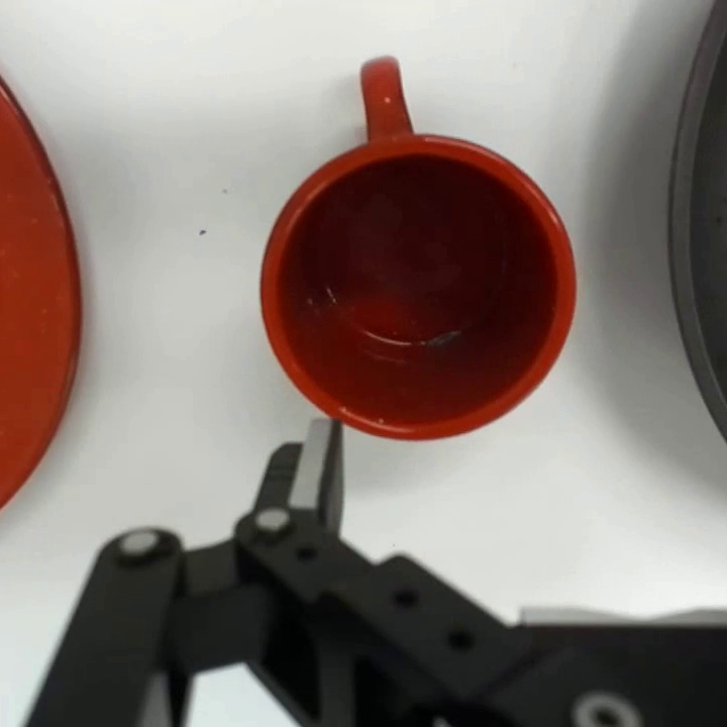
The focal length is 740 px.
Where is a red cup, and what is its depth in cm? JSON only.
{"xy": [418, 286], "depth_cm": 29.7}
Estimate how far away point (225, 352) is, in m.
0.310
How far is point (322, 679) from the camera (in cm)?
10.0
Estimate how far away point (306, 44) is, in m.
0.276
